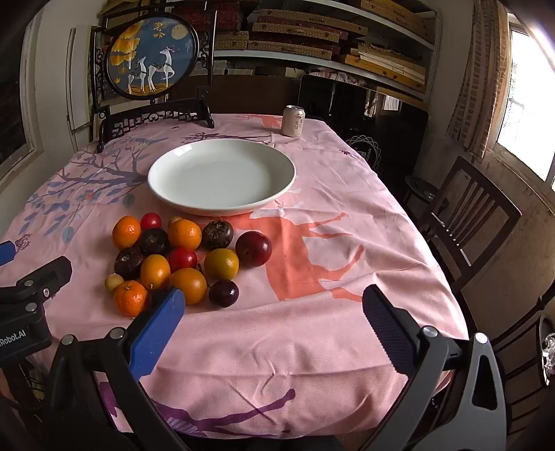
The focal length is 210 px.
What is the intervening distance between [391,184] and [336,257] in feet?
4.732

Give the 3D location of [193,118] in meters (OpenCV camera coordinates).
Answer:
(-0.277, -0.372, 0.628)

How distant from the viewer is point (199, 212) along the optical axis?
0.264 m

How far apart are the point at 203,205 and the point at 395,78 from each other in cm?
151.6

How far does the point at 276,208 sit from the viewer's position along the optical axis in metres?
0.323

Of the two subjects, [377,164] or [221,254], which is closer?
[221,254]

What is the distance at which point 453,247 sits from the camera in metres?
0.566

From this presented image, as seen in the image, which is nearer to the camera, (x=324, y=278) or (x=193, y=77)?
(x=324, y=278)

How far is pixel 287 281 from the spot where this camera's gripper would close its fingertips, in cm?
10.7

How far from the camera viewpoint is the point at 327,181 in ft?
1.308

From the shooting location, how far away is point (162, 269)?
7.59 inches

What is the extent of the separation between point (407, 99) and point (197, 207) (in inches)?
62.86

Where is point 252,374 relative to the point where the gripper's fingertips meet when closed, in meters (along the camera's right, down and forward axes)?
(-0.019, 0.084, 0.015)

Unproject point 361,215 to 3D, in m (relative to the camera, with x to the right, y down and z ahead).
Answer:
(0.146, -0.019, 0.336)

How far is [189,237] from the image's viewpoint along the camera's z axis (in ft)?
0.742

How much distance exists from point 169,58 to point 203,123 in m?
0.268

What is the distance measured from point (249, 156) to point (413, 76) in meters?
1.504

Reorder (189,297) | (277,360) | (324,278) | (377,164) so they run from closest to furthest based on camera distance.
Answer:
(277,360), (189,297), (324,278), (377,164)

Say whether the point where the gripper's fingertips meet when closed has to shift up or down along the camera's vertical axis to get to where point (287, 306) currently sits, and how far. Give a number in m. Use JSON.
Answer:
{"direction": "down", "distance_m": 0.039}

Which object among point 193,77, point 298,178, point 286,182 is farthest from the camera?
point 193,77

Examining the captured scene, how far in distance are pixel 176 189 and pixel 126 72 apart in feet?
1.620

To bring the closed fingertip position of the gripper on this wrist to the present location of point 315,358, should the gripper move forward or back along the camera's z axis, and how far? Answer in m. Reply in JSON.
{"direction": "forward", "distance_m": 0.031}

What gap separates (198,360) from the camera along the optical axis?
14.6cm

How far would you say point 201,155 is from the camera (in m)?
0.412

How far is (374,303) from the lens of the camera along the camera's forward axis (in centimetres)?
9.4

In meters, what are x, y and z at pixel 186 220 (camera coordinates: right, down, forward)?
(-0.102, -0.007, 0.233)
